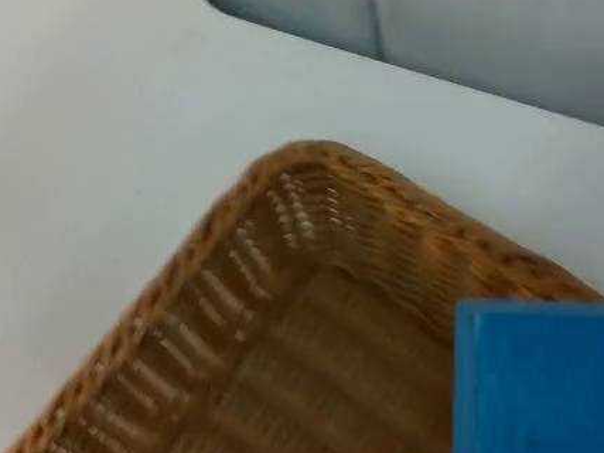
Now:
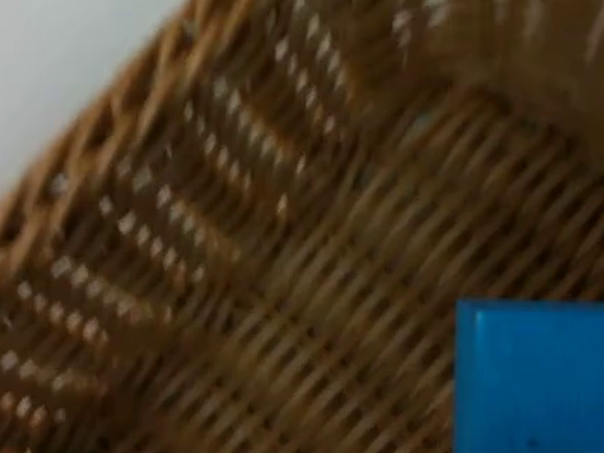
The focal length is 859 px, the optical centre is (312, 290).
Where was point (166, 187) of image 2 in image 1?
[182, 324]
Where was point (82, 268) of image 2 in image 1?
[145, 366]
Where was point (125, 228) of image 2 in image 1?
[165, 344]
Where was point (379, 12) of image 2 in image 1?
[278, 233]
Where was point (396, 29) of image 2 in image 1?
[287, 240]
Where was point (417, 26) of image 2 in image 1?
[297, 238]
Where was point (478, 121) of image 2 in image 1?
[336, 282]
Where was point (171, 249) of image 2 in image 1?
[185, 358]
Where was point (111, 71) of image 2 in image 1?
[137, 279]
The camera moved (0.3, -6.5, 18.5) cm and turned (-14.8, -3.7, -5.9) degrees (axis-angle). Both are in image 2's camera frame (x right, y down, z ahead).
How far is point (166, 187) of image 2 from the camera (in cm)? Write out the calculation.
Same point in image 1: (182, 324)
Lens distortion: small
Corrected for the turn = (182, 324) rotated by (14.8, 3.7, 5.9) degrees = (245, 89)
Parallax in y = 89 - 187 = -98 px
Pixels from centre = 89 - 290 = -201 px
Depth = (focal length × move down - pixels from centre × move ahead) / parallax = (859 × (-6.5) - (-201) × 18.5) / (-98) = (-5583.5 - (-3718.5)) / (-98) = -1865 / (-98) = 19.0 cm
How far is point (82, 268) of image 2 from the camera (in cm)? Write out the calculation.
Same point in image 1: (145, 366)
Lens distortion: small
Corrected for the turn = (145, 366) rotated by (14.8, 3.7, 5.9) degrees = (205, 128)
Parallax in y = 128 - 268 = -140 px
Pixels from centre = 128 - 290 = -162 px
Depth = (focal length × move down - pixels from centre × move ahead) / parallax = (859 × (-6.5) - (-162) × 18.5) / (-140) = (-5583.5 - (-2997)) / (-140) = -2586.5 / (-140) = 18.5 cm
